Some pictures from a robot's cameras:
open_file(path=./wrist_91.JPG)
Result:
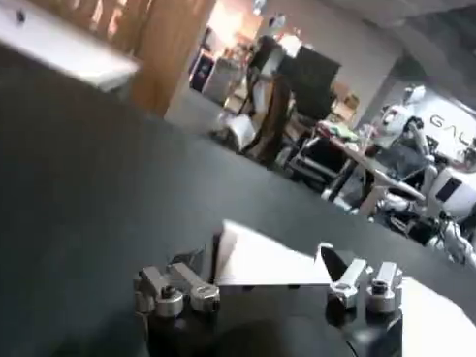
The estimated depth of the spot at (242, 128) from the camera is 3.50 meters.
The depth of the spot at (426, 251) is 0.67 meters.
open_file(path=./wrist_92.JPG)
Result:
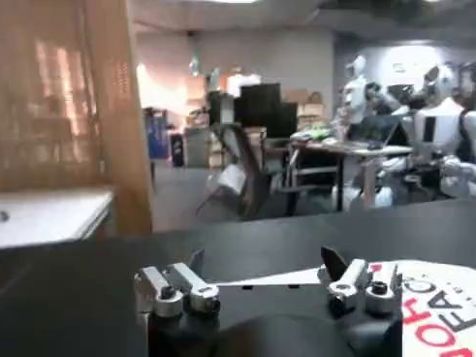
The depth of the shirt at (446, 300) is 0.37 meters.
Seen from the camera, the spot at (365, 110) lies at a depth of 3.10 meters.
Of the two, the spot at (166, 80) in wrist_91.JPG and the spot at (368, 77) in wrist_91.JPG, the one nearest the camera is the spot at (166, 80) in wrist_91.JPG.
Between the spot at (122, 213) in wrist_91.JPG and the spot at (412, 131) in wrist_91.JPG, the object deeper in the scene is the spot at (412, 131) in wrist_91.JPG.
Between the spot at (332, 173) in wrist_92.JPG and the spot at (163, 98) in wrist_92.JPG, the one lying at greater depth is the spot at (163, 98) in wrist_92.JPG.
